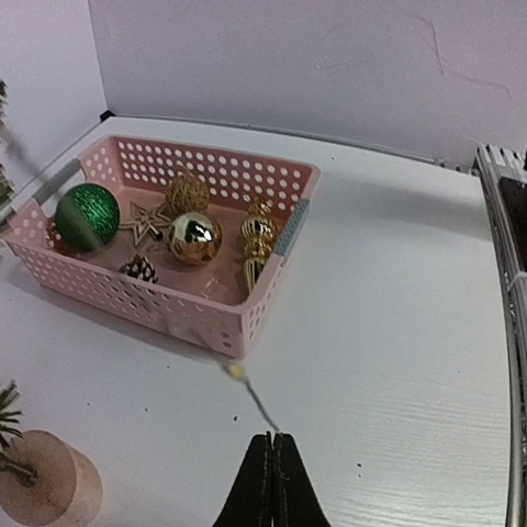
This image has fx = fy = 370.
**Question:** Which direction, right or left, gets the gold ball located at <193, 231> over to the green glitter ball located at <86, 219>?
**Answer:** Left

**Question:** Is the gold ball located at <193, 231> too wide for the robot's fingers, which open to 3 cm?
**Answer:** Yes

